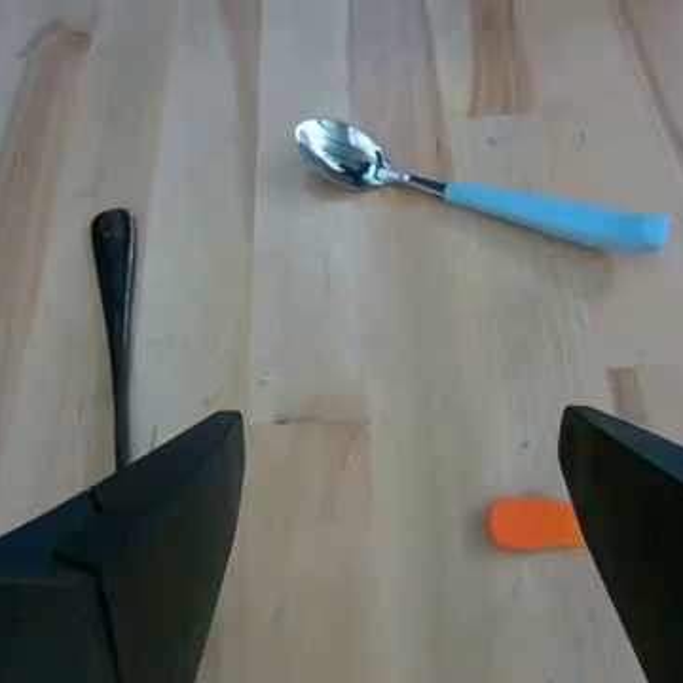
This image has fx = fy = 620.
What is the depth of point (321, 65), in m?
0.30
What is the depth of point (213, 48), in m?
0.31
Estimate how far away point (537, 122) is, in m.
0.28
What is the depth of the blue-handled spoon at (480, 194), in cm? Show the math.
Physical span ≈ 15.0 cm
Endpoints: (295, 140), (661, 247)
Apparent span = sqrt((661 - 295)^2 + (247 - 140)^2) = 381 px
Depth = focal length * physical span / apparent span = 620 * 15.0 / 381 = 24.4 cm
